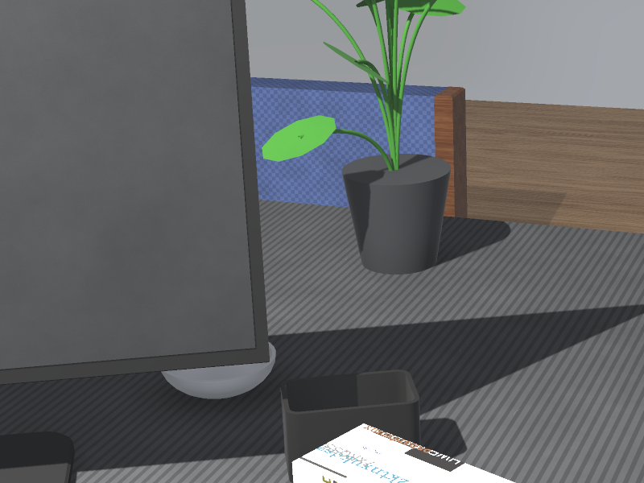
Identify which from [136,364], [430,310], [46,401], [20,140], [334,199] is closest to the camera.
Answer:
[20,140]

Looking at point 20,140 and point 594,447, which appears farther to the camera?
point 594,447

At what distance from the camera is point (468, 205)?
4.479m

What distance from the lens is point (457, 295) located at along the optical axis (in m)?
1.265

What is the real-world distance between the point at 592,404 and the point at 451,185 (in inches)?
55.72

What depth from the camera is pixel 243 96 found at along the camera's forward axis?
2.855ft

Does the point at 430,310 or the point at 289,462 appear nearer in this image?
the point at 289,462

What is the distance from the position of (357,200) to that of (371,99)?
71.78 inches

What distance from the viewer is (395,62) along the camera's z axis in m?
1.277

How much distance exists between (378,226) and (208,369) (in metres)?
0.255

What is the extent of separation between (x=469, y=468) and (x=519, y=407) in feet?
0.822

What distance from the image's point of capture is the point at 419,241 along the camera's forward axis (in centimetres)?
131.0

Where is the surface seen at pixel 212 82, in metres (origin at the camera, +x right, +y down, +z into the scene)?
(-0.068, -0.099, 0.865)

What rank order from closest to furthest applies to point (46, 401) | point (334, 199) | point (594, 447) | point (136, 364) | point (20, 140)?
point (20, 140) < point (136, 364) < point (594, 447) < point (46, 401) < point (334, 199)

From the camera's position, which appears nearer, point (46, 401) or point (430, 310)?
point (46, 401)

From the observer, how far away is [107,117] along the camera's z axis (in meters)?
0.866

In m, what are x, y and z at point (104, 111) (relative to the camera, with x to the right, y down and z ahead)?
(-0.135, -0.081, 0.864)

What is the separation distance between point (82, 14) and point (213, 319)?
21.6cm

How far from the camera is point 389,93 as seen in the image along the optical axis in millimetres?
1294

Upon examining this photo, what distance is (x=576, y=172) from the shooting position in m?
4.756

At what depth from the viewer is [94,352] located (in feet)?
3.009

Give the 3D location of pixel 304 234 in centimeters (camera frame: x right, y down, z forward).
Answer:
(-1.8, -0.7, 144.4)

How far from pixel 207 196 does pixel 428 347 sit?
33.8 centimetres
